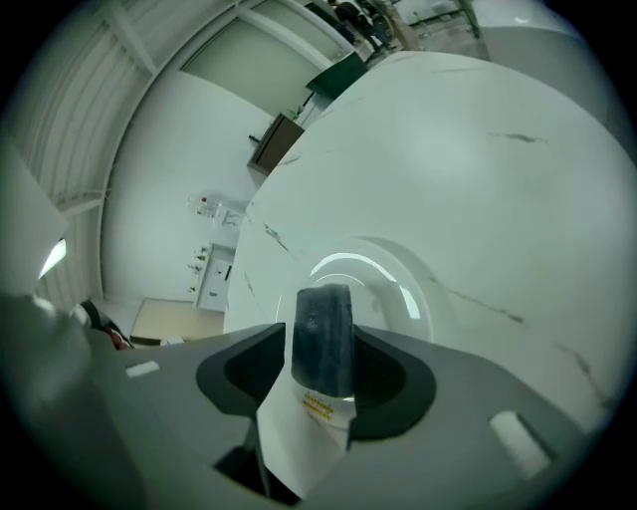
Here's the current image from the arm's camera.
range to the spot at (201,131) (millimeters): 1534
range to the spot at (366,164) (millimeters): 163
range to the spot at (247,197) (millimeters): 2354
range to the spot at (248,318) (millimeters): 288
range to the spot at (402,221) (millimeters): 116
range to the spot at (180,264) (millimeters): 2145
